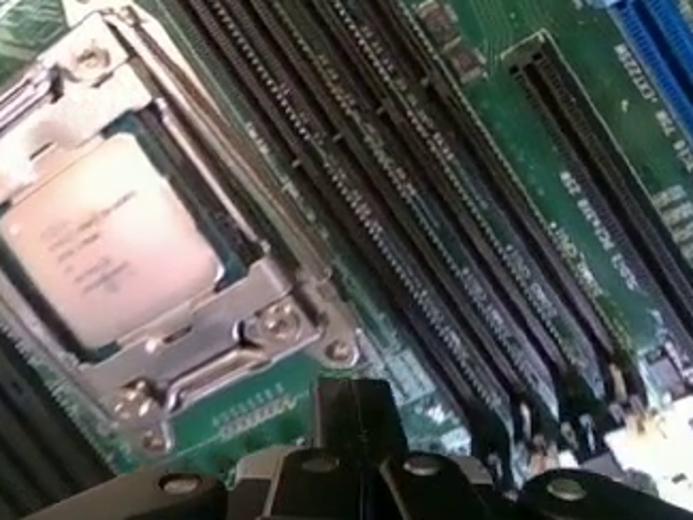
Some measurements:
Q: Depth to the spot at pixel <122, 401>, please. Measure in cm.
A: Roughly 20.0 cm.
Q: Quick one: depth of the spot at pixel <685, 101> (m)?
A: It's roughly 0.146 m from the lens.
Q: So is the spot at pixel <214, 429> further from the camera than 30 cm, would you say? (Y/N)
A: N
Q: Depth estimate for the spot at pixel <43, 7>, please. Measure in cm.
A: Roughly 16.9 cm.
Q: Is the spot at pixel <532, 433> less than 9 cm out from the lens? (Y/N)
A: N
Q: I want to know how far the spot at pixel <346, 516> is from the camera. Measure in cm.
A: It's roughly 9.9 cm from the lens.
